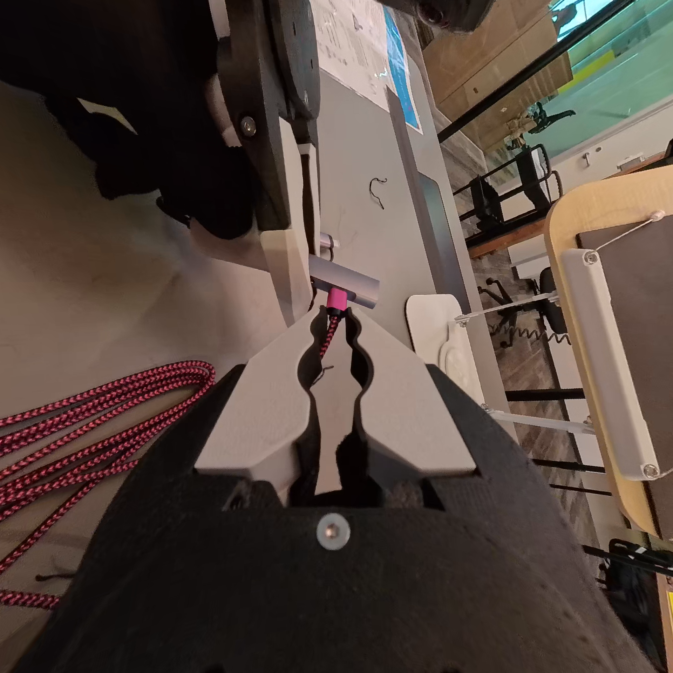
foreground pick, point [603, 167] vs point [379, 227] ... Point [379, 227]
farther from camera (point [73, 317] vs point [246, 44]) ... Point [73, 317]
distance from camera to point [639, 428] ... 239 millimetres
